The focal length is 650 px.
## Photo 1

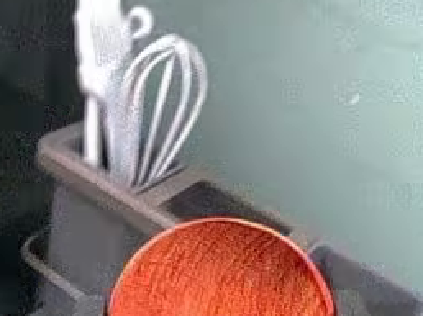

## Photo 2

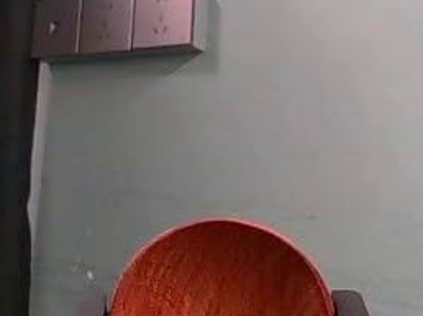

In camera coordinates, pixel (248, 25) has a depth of 30.6 inches.
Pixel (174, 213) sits 31.6 inches from the camera.
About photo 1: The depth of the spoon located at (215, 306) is 6.9 inches.
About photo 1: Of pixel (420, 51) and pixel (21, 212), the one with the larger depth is pixel (420, 51).
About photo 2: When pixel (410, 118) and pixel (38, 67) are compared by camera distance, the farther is pixel (38, 67).
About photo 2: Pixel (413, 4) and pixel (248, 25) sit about 7.6 inches from each other.
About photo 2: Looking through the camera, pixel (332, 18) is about 28.9 inches away.
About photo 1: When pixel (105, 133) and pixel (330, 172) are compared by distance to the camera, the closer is pixel (105, 133).
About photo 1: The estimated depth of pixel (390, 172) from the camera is 34.4 inches.
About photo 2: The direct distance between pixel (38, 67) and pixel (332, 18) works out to 16.4 inches.
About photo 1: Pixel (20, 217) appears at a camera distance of 22.2 inches.
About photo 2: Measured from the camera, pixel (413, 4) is 27.3 inches away.
